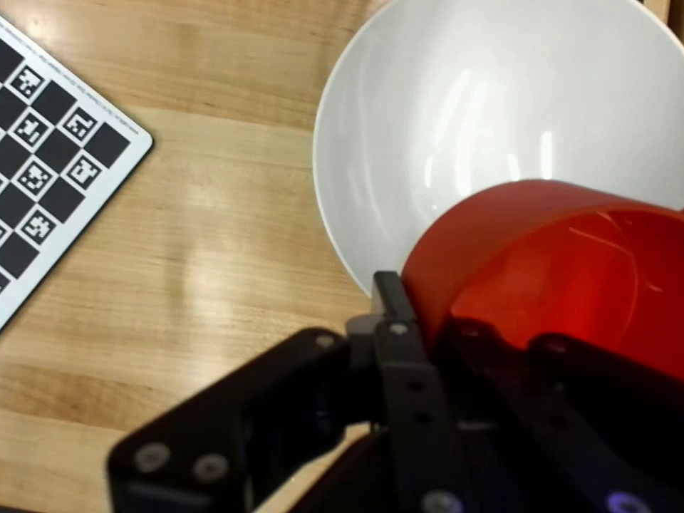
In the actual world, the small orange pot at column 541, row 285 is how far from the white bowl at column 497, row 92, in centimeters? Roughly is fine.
14

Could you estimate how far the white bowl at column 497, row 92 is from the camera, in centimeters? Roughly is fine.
29

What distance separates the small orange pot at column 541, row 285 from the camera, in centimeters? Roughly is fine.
19

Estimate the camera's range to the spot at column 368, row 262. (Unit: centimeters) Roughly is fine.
25

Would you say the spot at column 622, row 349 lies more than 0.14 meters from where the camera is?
yes

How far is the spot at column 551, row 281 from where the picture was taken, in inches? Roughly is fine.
7

